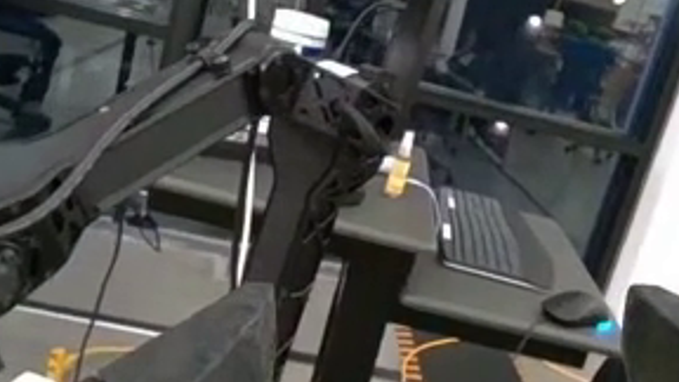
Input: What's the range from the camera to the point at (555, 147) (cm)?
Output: About 343.4 centimeters
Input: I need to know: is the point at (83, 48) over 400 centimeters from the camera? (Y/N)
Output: N
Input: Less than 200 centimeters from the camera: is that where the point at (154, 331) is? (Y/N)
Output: N
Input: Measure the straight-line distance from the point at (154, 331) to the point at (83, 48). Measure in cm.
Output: About 133.5 centimeters
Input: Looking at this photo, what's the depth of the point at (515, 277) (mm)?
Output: About 1185 millimeters
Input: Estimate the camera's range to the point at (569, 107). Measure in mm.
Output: About 3423 millimeters
